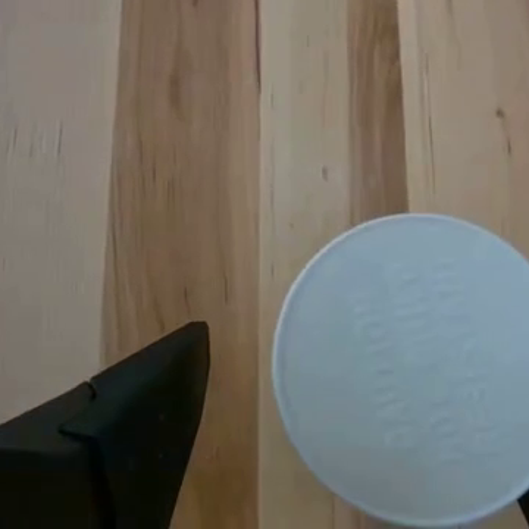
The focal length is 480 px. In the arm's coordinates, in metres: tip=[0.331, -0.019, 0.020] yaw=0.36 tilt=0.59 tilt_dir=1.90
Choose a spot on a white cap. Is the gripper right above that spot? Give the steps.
White cap: pixel (425, 369)
Spot straight below the gripper: (347, 350)
Error right in the image ≈ 0.009 m
Error up in the image ≈ -0.005 m
Image right, in the arm's axes = (cos(yaw), sin(yaw)) = (cos(0.36), sin(0.36)) = (0.936, 0.352)
Image up, in the arm's axes = (-sin(yaw), cos(yaw)) = (-0.352, 0.936)
Move = error right * image right + error up * image up = 0.009 * (0.936, 0.352) + (-0.005) * (-0.352, 0.936) = (0.010, -0.002) m
Target = tip + move = (0.331, -0.019) + (0.010, -0.002) = (0.341, -0.021) m
Distance to move = sqrt(0.010^2 + (-0.002)^2) = 0.010 m
Lined up (within 0.02 m)? 0.010 < 0.02, so yes
